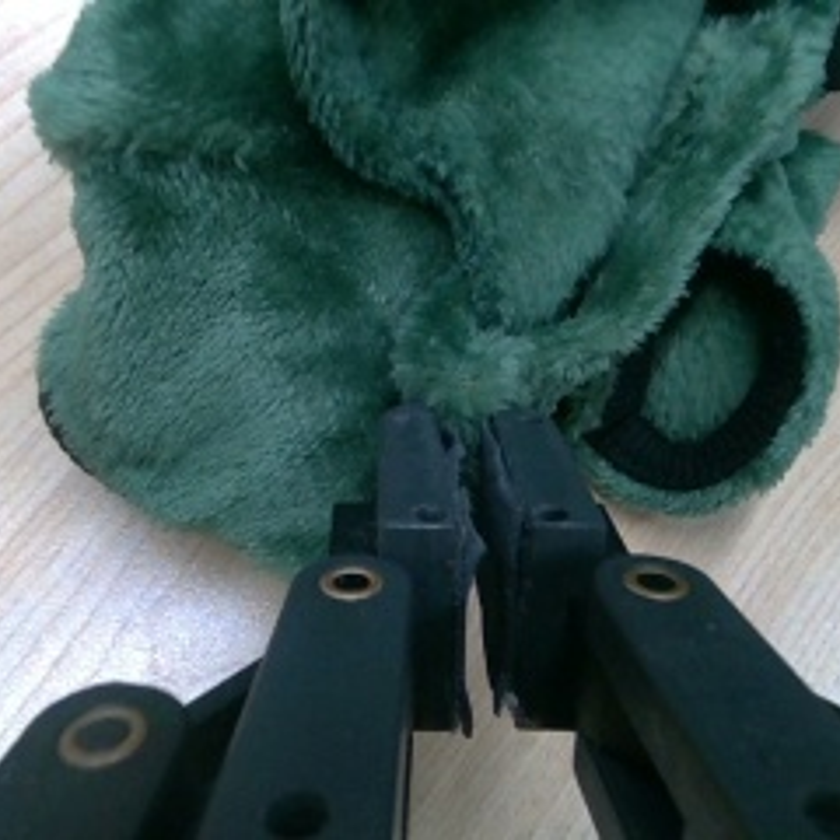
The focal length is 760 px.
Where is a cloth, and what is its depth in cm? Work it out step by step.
Position in the image: (460, 204)
Edges: (85, 283), (831, 283)
Apparent size = 831 − 85 = 746 px
True size ≈ 11.3 cm
Depth = focal length × true size / apparent size = 760 × 11.3 / 746 = 11.5 cm
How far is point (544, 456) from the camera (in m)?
0.087
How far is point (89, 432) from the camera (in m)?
0.110
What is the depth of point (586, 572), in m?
0.076
